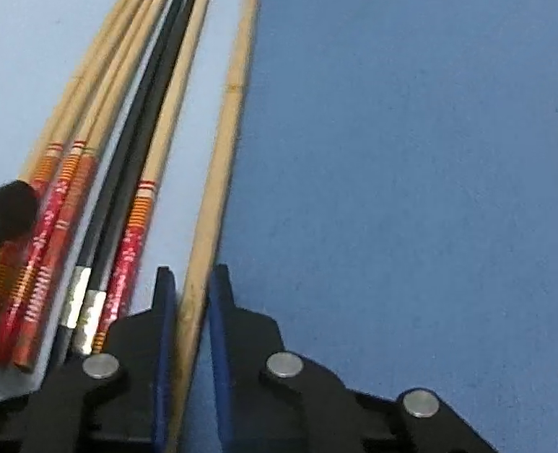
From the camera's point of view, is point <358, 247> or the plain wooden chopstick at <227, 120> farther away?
the plain wooden chopstick at <227, 120>
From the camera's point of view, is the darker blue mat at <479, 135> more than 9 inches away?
no
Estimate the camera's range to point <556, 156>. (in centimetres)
14.5 centimetres
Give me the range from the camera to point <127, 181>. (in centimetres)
14.5 centimetres
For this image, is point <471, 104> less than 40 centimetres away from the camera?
yes
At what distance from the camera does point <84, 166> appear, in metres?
0.149 metres
